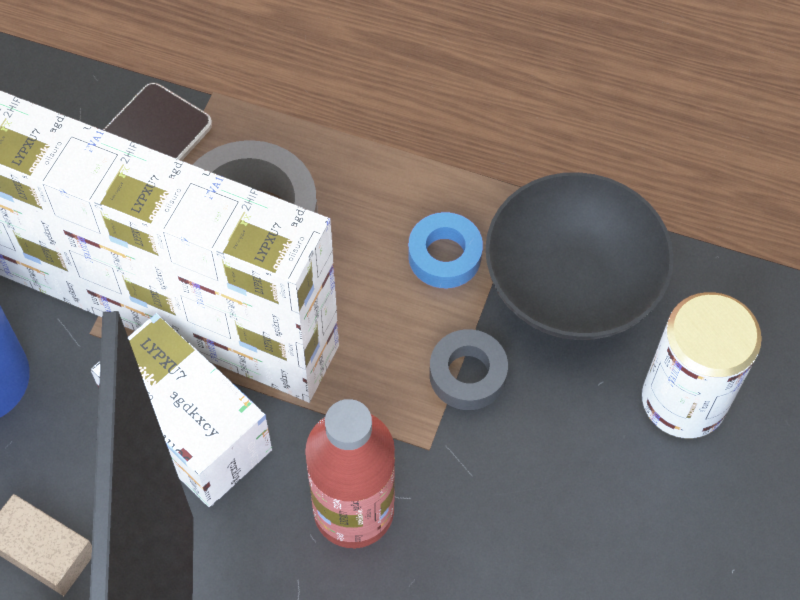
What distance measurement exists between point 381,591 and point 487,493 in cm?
10.9

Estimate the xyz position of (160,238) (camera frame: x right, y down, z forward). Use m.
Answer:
(-0.160, -0.041, 0.982)

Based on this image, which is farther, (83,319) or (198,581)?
(83,319)

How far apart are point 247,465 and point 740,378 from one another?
364 millimetres

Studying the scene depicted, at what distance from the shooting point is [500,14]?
2251mm

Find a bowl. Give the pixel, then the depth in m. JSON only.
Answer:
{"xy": [579, 255], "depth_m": 1.185}

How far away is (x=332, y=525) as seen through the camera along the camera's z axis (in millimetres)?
1041

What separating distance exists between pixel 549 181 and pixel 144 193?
1.136 feet

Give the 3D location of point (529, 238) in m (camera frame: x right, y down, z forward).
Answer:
(0.105, -0.050, 1.184)

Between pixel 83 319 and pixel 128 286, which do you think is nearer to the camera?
pixel 128 286

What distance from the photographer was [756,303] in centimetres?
117.3

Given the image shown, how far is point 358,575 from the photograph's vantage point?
106.9 cm

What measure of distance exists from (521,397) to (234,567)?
0.833 ft

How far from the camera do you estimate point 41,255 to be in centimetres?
110.1

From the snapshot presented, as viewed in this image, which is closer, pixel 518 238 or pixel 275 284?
pixel 275 284

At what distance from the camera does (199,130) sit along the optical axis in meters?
1.232

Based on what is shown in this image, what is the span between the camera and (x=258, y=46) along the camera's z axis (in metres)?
2.220

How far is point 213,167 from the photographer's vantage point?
3.834 ft
